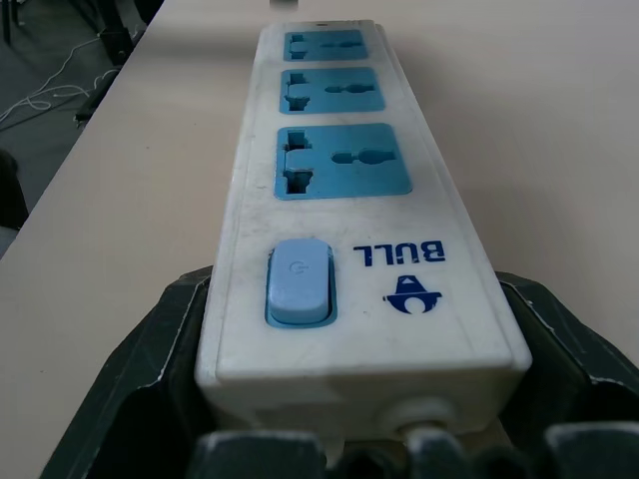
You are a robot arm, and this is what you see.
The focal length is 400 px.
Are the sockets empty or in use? The visible ones are empty.
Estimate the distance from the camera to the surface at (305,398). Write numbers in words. six centimetres
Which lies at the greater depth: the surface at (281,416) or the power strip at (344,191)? the power strip at (344,191)
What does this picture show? A white power strip with blue sockets is seen close up above a pale tabletop, between the dark jaws of a gripper.
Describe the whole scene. A long white strip with blue parts stretches away from the camera over a pale, smooth table, with dark gripper parts on both sides of its near end. Beyond the table's left edge there is a grey floor with some loose cables and dark objects.
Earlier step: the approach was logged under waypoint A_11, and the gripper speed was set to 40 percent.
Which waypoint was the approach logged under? The approach was logged under waypoint A_11.
